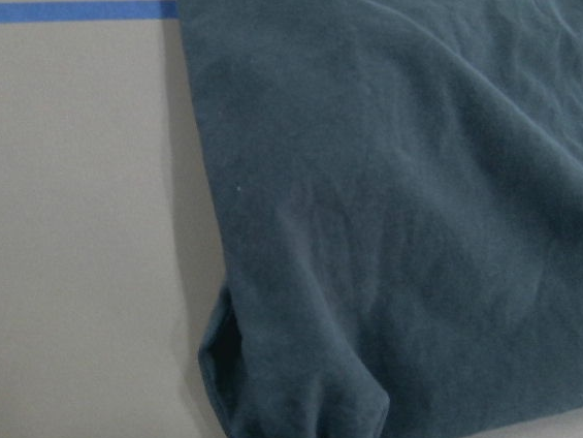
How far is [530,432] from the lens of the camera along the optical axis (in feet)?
0.60

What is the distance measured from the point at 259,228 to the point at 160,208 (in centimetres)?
4.2

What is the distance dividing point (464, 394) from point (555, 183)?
97mm

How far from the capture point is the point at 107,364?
0.16m

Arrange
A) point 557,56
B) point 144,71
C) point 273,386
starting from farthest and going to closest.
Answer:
point 557,56, point 144,71, point 273,386

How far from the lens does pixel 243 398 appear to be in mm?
151

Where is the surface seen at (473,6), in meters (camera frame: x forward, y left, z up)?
(0.235, -0.089, 0.103)

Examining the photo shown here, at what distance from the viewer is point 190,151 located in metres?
0.19

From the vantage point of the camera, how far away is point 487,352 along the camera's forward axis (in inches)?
7.24

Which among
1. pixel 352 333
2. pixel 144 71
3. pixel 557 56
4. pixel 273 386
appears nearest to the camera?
pixel 273 386

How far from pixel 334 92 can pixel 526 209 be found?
0.313ft

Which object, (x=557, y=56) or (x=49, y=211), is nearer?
(x=49, y=211)

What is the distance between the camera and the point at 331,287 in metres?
0.17

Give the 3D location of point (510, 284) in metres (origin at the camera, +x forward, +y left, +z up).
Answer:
(0.193, -0.088, -0.026)

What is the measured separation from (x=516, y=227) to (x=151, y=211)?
0.15 meters

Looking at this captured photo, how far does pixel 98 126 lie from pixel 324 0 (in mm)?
108

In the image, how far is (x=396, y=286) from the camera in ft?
0.59

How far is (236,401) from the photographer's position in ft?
0.50

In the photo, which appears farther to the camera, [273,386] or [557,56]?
[557,56]

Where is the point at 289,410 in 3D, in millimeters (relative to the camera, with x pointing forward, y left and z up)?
(144, 1, -58)

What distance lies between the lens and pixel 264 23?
0.20m

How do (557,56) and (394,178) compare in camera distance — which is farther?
(557,56)

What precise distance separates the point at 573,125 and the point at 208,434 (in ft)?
0.70
